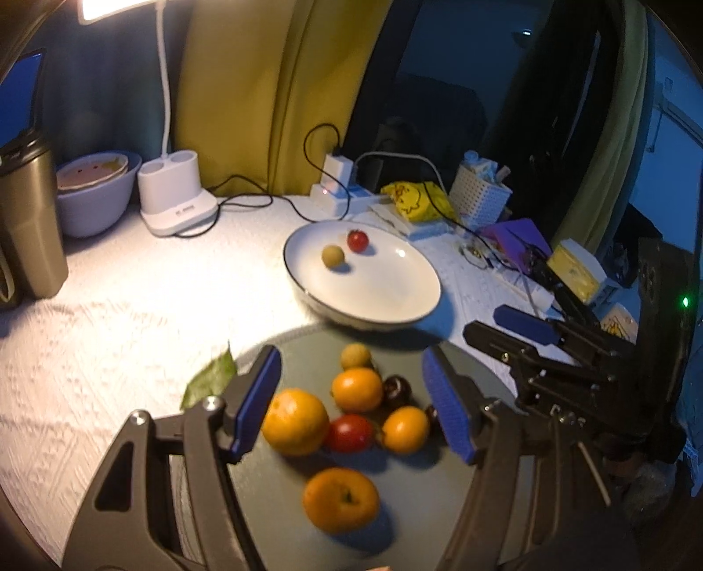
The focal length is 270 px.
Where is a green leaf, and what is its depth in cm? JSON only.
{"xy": [213, 379], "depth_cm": 17.3}
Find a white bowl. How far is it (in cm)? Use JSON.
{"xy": [386, 288], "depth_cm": 30.8}
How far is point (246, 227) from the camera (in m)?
0.34
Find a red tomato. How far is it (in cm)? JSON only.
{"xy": [350, 433], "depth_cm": 15.1}
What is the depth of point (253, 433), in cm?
7.5
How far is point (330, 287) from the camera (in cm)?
28.2
